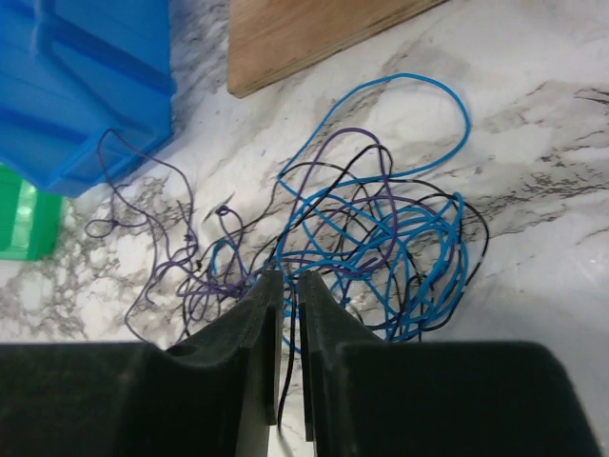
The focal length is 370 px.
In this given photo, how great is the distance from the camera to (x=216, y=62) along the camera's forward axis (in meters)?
0.32

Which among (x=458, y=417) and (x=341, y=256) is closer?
(x=458, y=417)

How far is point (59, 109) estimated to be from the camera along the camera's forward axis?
393mm

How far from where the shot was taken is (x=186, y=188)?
1.035 ft

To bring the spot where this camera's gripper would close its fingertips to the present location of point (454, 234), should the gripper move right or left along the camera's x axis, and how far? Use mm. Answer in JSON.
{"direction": "right", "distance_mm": 73}

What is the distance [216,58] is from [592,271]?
305 millimetres

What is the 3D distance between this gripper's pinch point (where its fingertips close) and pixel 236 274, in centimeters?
12.2

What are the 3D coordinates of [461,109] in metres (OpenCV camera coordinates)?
(0.076, -0.060, 0.184)

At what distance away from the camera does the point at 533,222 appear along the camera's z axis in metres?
0.16

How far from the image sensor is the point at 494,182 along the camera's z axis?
0.17 meters

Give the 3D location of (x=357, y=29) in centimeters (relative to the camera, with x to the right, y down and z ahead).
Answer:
(2.9, -11.8, 21.7)

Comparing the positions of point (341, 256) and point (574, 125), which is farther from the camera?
point (341, 256)

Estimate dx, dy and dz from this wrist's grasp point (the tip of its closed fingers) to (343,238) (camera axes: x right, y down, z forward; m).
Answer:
(0.027, -0.015, 0.064)

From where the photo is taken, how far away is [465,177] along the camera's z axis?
17.8cm

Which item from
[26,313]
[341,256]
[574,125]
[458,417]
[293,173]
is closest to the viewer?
[458,417]

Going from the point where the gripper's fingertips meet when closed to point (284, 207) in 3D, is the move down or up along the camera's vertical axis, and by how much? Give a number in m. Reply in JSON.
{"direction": "up", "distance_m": 0.035}

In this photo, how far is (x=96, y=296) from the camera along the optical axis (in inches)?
15.07

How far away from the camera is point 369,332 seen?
0.09 meters

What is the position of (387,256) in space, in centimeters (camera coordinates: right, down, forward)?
(4.1, 1.3, 18.8)

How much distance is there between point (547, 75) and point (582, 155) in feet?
0.13

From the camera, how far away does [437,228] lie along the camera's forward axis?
0.18 meters

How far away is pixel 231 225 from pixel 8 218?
0.48m

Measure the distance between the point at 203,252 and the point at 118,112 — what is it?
5.06 inches

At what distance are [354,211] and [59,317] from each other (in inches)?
15.70

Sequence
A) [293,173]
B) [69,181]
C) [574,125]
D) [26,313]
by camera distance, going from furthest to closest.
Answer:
[26,313]
[69,181]
[293,173]
[574,125]

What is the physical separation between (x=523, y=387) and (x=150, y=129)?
1.095ft
